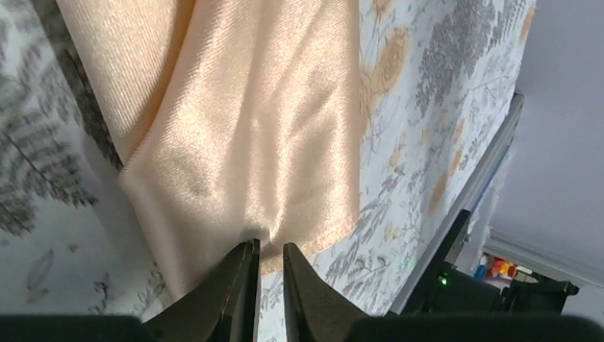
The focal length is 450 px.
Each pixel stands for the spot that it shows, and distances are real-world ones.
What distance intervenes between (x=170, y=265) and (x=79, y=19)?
6.7cm

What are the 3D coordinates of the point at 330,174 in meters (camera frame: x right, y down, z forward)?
(0.010, 0.001, 0.159)

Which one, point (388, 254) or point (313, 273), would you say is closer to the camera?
point (313, 273)

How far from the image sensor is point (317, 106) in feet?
0.474

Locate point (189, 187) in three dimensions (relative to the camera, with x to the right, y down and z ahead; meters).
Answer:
(-0.029, 0.004, 0.112)

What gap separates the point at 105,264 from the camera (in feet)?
0.358

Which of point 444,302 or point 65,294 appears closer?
point 65,294

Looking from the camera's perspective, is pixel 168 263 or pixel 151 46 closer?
pixel 151 46

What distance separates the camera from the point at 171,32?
0.329 ft

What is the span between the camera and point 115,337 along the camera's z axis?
0.107 feet

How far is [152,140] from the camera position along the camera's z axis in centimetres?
10.1

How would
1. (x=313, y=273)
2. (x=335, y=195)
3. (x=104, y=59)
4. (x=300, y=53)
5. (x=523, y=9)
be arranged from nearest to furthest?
(x=104, y=59)
(x=313, y=273)
(x=300, y=53)
(x=335, y=195)
(x=523, y=9)

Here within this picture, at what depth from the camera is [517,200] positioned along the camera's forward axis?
0.760m

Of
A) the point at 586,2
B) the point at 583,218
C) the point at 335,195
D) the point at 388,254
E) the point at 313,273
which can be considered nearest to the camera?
the point at 313,273

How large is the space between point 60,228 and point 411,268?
355 mm

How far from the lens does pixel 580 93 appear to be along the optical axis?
598 millimetres

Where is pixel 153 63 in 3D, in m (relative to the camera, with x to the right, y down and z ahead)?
(-0.033, -0.024, 0.098)

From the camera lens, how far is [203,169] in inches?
4.46

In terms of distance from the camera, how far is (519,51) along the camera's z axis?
495 mm

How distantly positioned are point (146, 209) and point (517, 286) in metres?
0.434

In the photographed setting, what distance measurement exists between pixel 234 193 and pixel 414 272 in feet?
1.096

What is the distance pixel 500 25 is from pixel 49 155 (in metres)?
0.384

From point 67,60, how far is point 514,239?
33.61 inches
